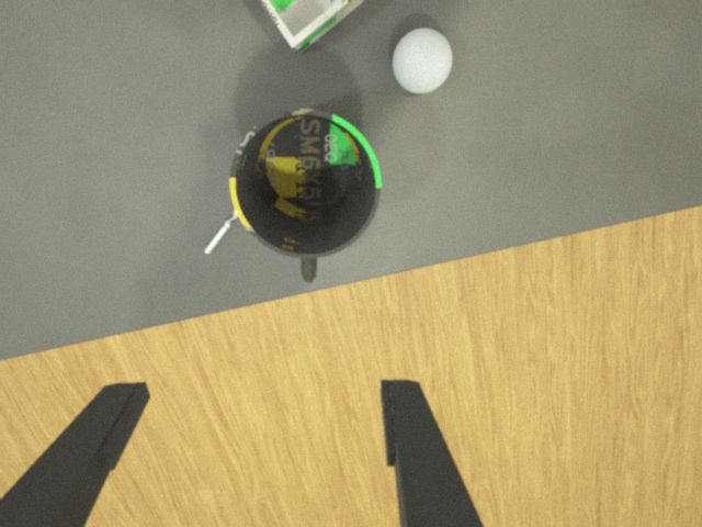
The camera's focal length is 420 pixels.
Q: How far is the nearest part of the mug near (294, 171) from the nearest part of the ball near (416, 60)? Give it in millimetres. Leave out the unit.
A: 46
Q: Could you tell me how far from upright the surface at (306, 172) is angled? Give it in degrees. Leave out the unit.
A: 90
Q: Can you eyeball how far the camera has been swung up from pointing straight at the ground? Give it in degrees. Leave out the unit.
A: 22
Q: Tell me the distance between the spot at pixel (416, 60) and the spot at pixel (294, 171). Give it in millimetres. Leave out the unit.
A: 118
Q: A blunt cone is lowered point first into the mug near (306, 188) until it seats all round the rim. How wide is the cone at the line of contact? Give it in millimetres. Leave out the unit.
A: 81
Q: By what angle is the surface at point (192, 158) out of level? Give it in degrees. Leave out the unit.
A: 0
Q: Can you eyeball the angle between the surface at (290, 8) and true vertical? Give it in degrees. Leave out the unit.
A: 90
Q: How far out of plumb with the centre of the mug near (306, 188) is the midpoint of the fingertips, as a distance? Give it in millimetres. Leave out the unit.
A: 24
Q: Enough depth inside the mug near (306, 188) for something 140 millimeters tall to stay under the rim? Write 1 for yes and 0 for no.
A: 0
